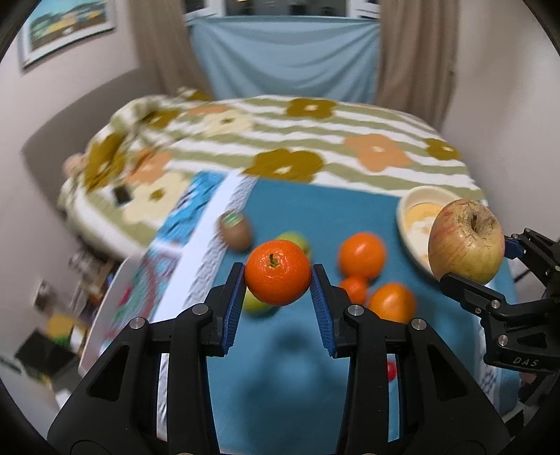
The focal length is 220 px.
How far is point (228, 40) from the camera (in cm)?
112.8
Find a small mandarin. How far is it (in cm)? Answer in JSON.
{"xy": [278, 273], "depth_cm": 10.2}
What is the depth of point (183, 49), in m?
1.093
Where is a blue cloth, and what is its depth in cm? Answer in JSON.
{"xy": [280, 385], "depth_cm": 17.9}
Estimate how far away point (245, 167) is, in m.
0.761
